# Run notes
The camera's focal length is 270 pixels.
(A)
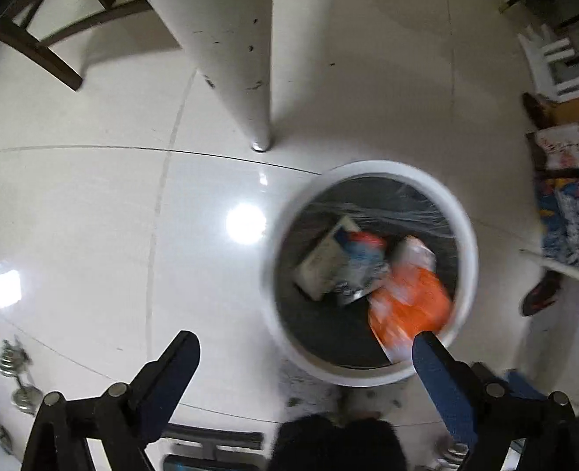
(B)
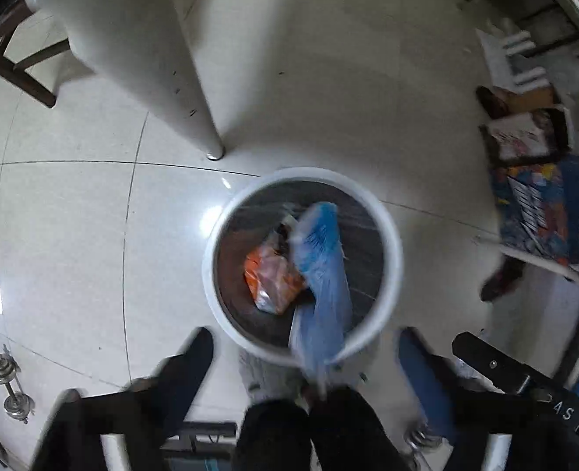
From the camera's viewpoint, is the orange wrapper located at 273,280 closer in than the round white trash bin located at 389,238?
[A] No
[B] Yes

[A] No

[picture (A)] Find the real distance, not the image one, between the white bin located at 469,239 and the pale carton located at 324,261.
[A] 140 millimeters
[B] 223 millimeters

[B] 223 millimeters

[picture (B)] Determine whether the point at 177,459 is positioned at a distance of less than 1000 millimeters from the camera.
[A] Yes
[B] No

[A] Yes

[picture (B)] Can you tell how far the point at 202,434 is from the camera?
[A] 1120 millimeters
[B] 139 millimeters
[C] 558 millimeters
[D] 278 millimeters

[C] 558 millimeters

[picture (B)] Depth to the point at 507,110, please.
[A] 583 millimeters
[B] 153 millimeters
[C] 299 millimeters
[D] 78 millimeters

[A] 583 millimeters

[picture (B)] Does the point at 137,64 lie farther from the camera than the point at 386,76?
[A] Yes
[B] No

[B] No

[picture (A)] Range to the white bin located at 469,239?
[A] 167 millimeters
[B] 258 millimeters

[B] 258 millimeters

